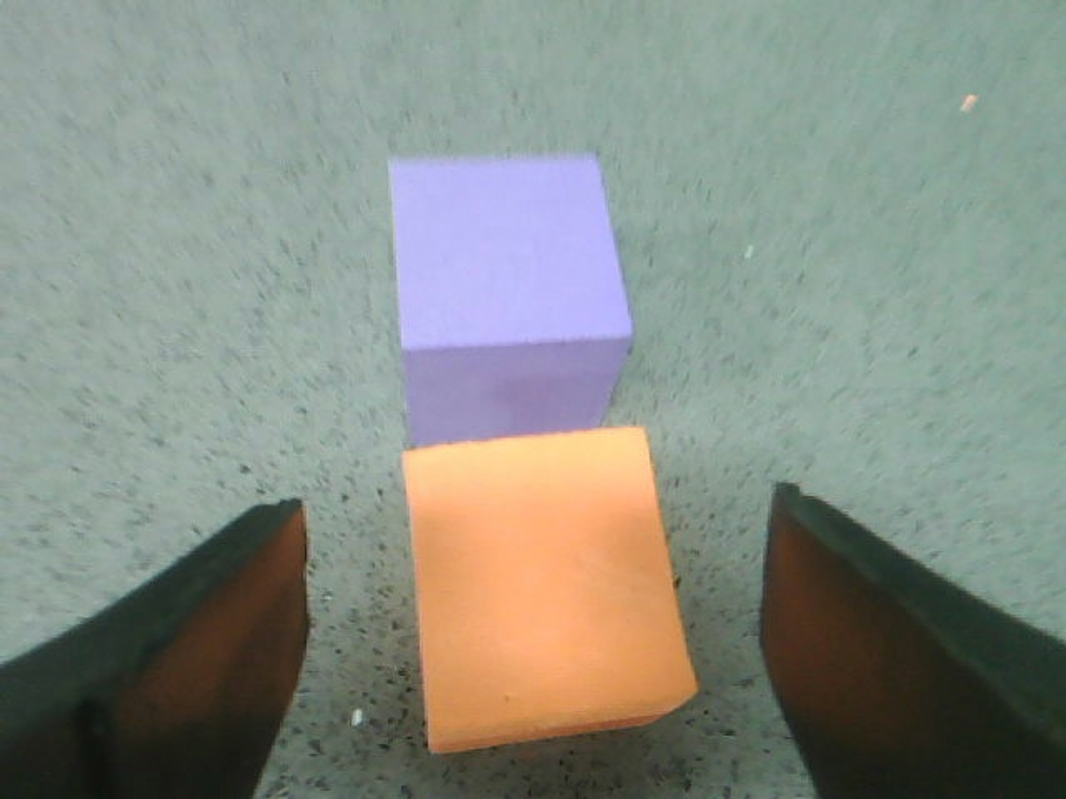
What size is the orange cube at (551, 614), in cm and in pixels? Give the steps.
Actual size ≈ 6.5 cm
Edges: (533, 437), (564, 735)
Size in pixels = √((564 - 533)² + (735 - 437)²) = 300 px
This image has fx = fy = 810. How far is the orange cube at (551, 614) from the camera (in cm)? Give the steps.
Depth = focal length × actual size / size in pixels = 810 × 6.5 / 300 = 17.6 cm
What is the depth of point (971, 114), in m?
0.355
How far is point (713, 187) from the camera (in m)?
0.320
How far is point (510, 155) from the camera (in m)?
0.319
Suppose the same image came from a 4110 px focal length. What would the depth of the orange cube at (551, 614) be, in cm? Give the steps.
Depth = focal length × actual size / size in pixels = 4110 × 6.5 / 300 = 89.0 cm
